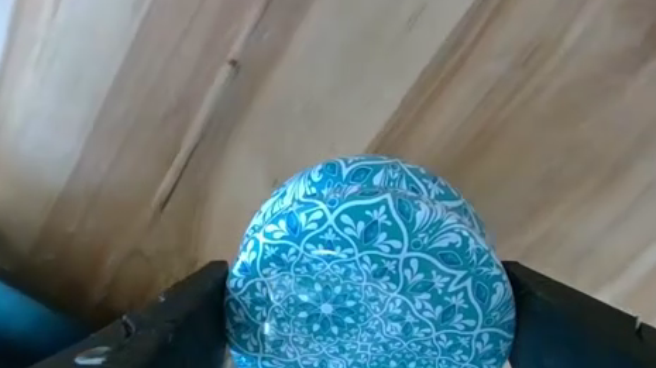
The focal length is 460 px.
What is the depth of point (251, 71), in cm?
13.0
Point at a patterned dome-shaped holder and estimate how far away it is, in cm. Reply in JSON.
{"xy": [370, 296], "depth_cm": 9.2}
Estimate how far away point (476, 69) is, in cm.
12.3
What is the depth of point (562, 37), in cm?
11.7
